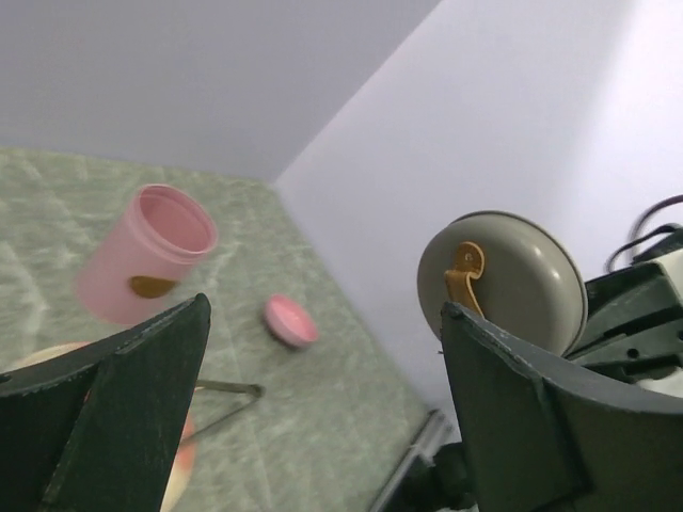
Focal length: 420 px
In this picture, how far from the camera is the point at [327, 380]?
75.4 cm.
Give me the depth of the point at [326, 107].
98.9 cm.
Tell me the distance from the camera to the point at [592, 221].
81.4 cm.
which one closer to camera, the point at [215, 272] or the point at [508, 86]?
The point at [215, 272].
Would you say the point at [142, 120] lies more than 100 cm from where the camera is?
No.
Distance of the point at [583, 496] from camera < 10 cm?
Yes.
